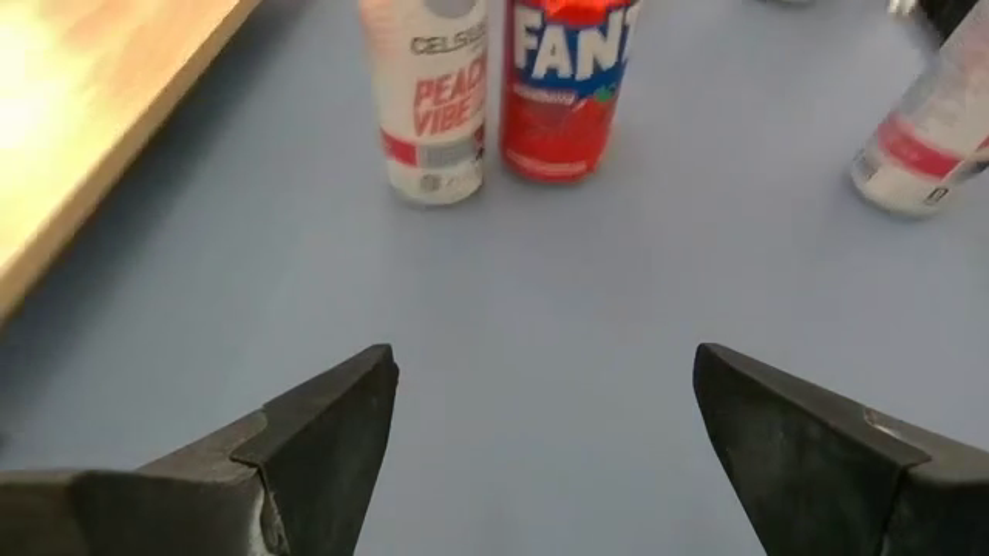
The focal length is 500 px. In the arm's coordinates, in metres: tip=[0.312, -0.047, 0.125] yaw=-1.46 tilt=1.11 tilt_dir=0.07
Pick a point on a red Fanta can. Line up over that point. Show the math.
Red Fanta can: at (567, 36)
Going straight down, the gripper lands at: (500, 546)
Error right in the image ≈ 0.023 m
Error up in the image ≈ 0.187 m
Image right, in the arm's axes = (cos(yaw), sin(yaw)) = (cos(-1.46), sin(-1.46)) = (0.111, -0.994)
Image up, in the arm's axes = (-sin(yaw), cos(yaw)) = (0.994, 0.111)
Move = error right × image right + error up × image up = 0.023 × (0.111, -0.994) + 0.187 × (0.994, 0.111) = (0.188, -0.002) m
Goal = tip + move = (0.312, -0.047) + (0.188, -0.002) = (0.500, -0.049) m
Distance to move = √(0.188² + (-0.002)²) = 0.188 m
Lined up before moving (within 0.02 m)? 0.188 ≥ 0.02, so no
